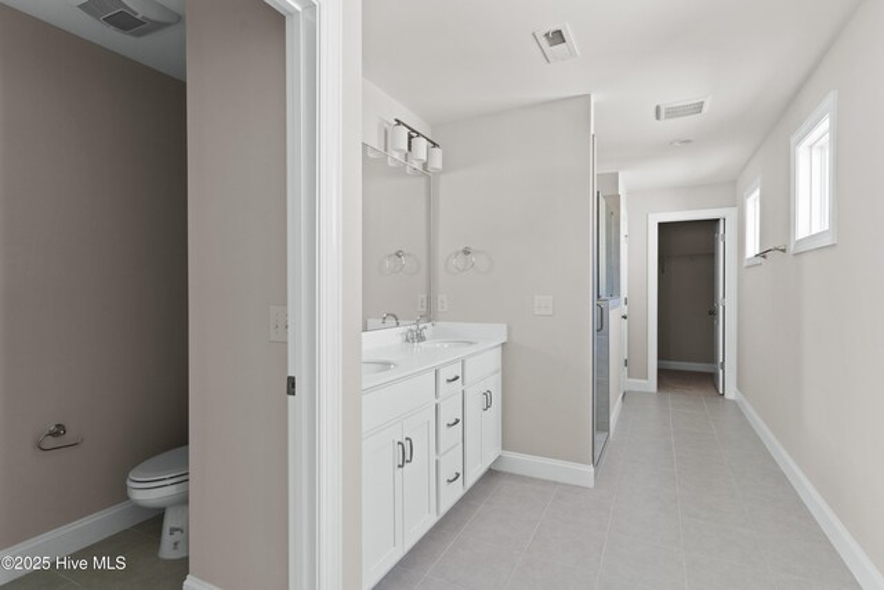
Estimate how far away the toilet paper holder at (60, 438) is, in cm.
213.5
